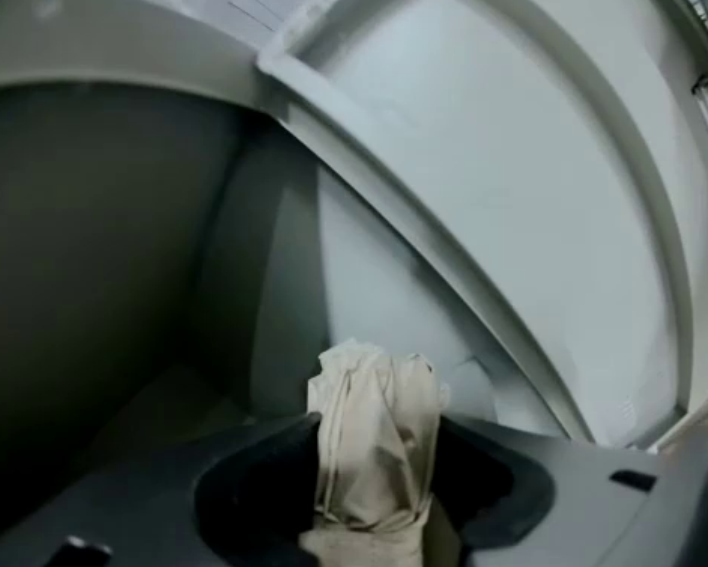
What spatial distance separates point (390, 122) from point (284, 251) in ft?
0.435

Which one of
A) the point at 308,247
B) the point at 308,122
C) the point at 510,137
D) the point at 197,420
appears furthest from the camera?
the point at 197,420

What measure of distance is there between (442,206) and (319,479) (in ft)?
0.429

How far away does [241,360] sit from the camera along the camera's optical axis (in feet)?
0.852

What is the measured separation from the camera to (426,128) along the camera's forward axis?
0.300ft

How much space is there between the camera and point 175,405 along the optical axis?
9.42 inches

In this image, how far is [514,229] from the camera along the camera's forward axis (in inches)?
3.74

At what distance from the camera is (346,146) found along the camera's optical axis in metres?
0.107

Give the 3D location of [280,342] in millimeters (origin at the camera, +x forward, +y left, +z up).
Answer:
(229, 79, -61)

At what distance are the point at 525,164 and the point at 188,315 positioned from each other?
1.158 feet

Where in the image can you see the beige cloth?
(373, 522)

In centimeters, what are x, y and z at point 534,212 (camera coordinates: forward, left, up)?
(9.1, -8.7, 3.7)

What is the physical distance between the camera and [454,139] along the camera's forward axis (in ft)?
0.297

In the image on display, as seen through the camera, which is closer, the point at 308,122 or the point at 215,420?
the point at 308,122

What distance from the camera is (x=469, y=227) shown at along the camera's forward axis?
0.100m

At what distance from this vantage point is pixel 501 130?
0.085 m

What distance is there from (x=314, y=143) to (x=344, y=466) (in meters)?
0.150

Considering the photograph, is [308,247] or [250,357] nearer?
[308,247]
